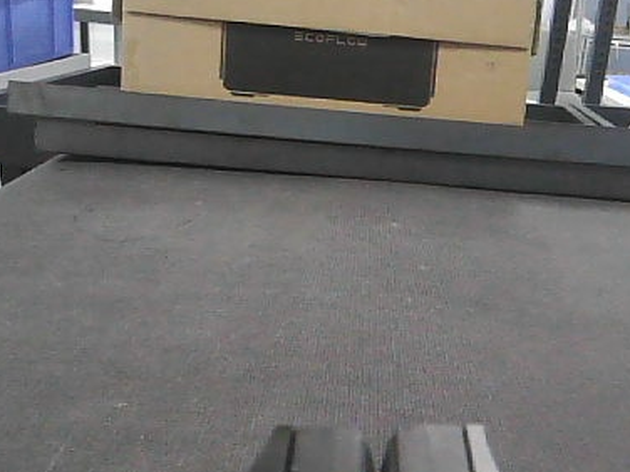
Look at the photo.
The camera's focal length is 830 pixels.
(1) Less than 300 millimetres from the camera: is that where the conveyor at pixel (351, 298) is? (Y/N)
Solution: N.
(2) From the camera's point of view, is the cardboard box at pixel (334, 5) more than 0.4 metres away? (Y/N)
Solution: Y.
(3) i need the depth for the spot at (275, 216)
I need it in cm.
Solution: 78.7 centimetres.
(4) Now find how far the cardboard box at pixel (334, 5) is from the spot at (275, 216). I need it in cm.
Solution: 26.3 centimetres.
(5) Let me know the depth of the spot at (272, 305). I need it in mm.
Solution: 584 millimetres.
